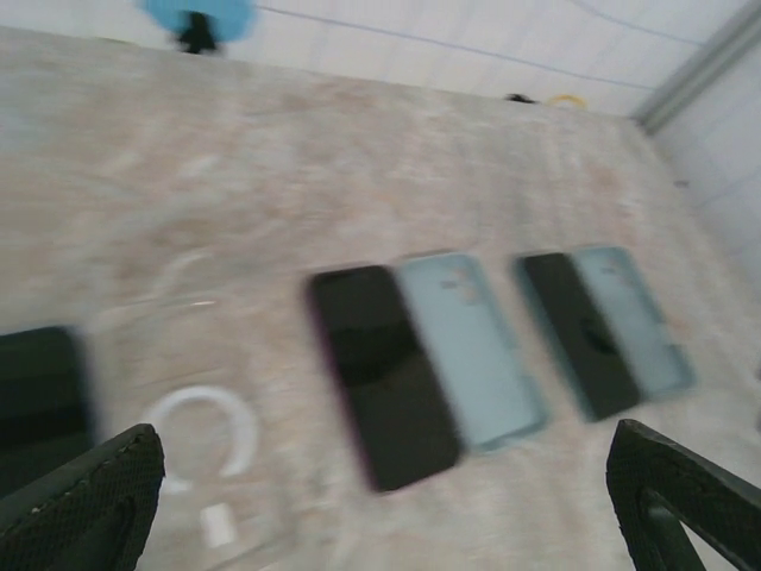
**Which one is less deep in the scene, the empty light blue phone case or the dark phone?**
dark phone

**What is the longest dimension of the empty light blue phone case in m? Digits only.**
0.148

